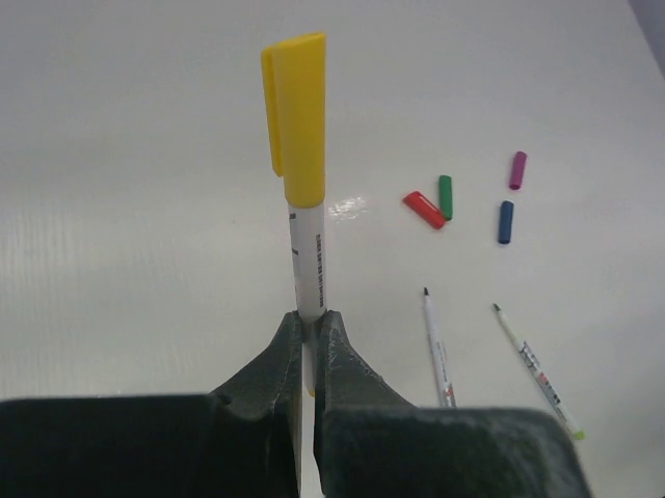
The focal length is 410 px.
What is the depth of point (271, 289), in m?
0.292
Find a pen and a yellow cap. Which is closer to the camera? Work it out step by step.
Pen: pixel (521, 344), depth ~ 34.8 cm
Yellow cap: pixel (292, 62), depth ~ 8.0 cm
Depths: 8.0 < 34.8
Answer: yellow cap
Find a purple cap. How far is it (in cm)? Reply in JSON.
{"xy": [521, 158], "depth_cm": 41.1}
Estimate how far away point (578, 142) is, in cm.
46.5
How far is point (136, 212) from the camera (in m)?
0.275
